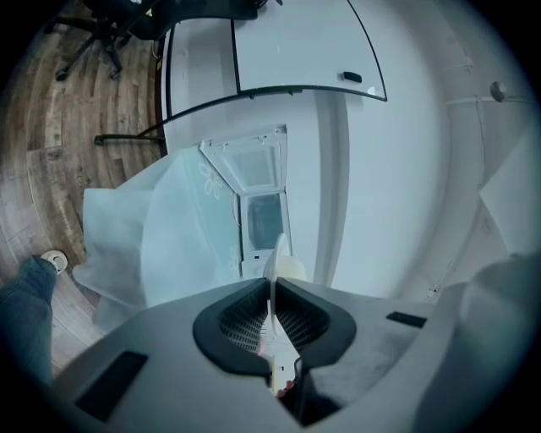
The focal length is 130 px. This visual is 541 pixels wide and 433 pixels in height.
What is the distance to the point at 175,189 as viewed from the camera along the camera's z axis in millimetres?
234

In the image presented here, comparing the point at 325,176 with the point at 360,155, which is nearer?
the point at 360,155

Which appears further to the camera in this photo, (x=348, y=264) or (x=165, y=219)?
(x=348, y=264)

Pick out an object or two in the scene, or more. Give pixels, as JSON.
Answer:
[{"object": "dish", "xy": [276, 264]}]

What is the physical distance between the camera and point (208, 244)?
350 millimetres

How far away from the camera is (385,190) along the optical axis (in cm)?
85.6

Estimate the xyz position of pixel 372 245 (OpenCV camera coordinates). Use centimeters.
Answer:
(103.0, 29.8, 108.7)

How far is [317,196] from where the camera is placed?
105.2 centimetres

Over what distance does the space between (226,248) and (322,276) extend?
147.8 cm

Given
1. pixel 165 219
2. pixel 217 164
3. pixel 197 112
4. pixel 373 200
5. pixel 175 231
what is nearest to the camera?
pixel 165 219

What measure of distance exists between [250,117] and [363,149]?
2.781ft

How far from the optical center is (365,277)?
130.4cm

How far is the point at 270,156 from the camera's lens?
39.4 centimetres

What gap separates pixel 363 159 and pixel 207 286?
114.1 cm

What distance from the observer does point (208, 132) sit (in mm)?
818

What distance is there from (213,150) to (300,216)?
3.046 ft

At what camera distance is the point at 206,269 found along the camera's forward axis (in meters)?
0.319

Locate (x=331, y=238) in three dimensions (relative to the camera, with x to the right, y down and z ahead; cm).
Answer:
(63.1, 23.4, 124.7)
